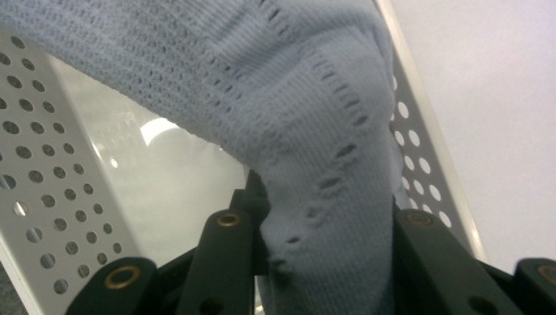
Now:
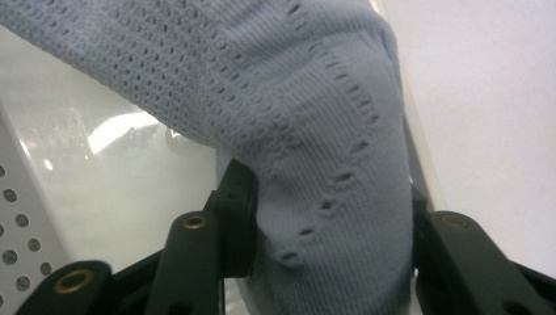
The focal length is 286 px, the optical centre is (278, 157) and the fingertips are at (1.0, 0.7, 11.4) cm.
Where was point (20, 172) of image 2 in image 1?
[94, 170]
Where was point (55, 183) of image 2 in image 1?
[120, 180]
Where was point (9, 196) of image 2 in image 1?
[88, 190]
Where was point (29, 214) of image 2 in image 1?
[103, 206]
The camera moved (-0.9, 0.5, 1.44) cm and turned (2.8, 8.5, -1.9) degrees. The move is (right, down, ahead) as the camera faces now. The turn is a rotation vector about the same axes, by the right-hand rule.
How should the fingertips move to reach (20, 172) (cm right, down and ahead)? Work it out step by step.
Match in image 1: (94, 170)
Lens distortion: small
Without the rotation = (94, 170) rotated by (-2.8, -8.5, 1.9) degrees = (26, 179)
Parallax in y = 179 − 172 = 7 px, too small to triangulate
Depth by eye ≈ 16.6 cm
Right of the camera ≈ -15.2 cm
Down from the camera ≈ 0.9 cm
From the fingertips = (right, down, depth) − fingertips = (-15.2, 0.9, 16.6) − (1.0, 0.7, 11.4) = (-16.2, 0.2, 5.2) cm
Is that point where the fingertips would close? no
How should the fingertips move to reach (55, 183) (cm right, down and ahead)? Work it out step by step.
Match in image 1: (120, 180)
Lens distortion: small
Without the rotation = (120, 180) rotated by (-2.8, -8.5, 1.9) degrees = (57, 191)
Parallax in y = 191 − 183 = 8 px, too small to triangulate
Depth by eye ≈ 17.7 cm
Right of the camera ≈ -14.0 cm
Down from the camera ≈ 1.6 cm
From the fingertips = (right, down, depth) − fingertips = (-14.0, 1.6, 17.7) − (1.0, 0.7, 11.4) = (-15.0, 0.9, 6.3) cm
Is that point where the fingertips would close? no
